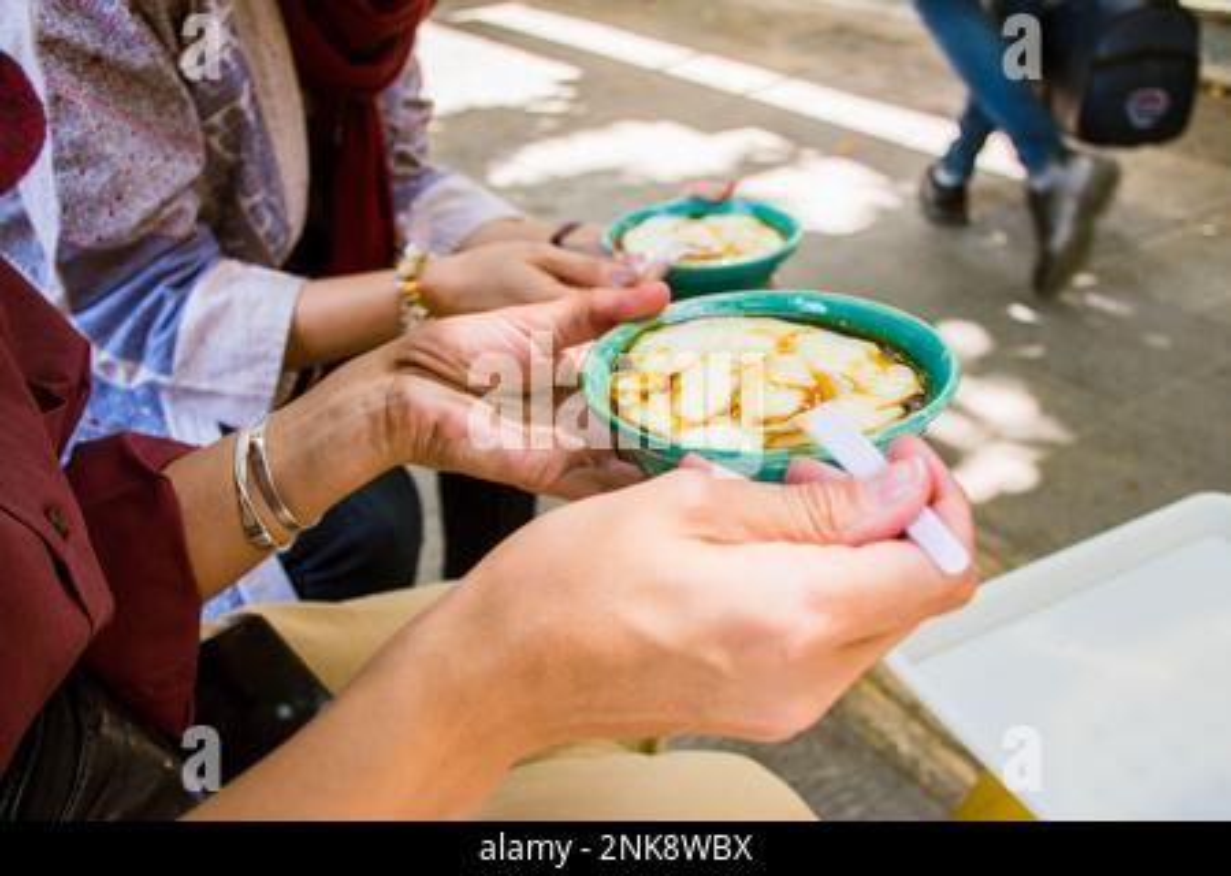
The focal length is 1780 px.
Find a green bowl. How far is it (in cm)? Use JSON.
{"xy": [794, 310], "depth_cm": 69.5}
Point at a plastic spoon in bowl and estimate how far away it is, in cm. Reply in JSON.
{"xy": [874, 464], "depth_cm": 55.5}
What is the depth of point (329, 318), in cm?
83.5
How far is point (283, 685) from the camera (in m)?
0.684
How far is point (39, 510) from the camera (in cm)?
58.5
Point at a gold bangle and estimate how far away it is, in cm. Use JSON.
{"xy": [247, 505], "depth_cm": 70.1}
